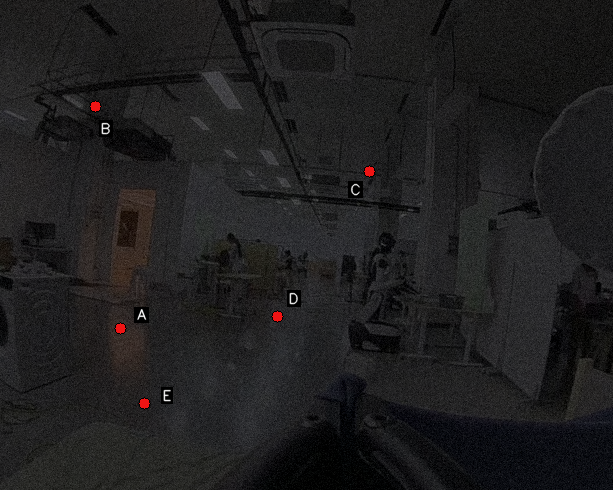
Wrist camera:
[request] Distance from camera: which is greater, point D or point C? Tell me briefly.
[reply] Farther: point C
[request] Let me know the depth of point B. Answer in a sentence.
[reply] It's about 5.91m away.
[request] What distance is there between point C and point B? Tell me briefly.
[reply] 6.70m
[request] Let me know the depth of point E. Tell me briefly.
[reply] Approximately 2.12m.
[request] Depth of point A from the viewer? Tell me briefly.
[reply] Maybe 4.02m.
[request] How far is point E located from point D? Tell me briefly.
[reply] 4.01m
